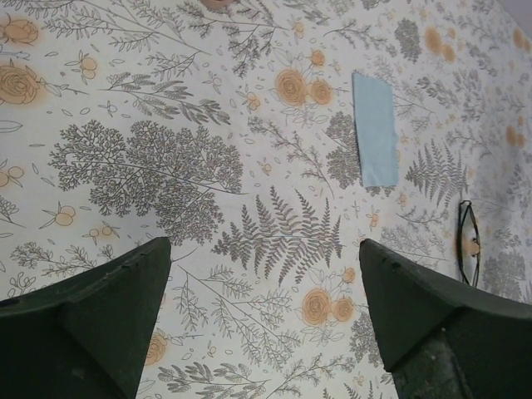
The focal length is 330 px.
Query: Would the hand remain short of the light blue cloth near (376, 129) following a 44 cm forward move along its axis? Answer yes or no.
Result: no
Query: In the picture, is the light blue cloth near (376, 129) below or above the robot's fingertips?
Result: above
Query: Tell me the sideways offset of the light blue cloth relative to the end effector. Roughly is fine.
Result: 14 cm to the right
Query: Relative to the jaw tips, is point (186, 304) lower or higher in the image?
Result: lower
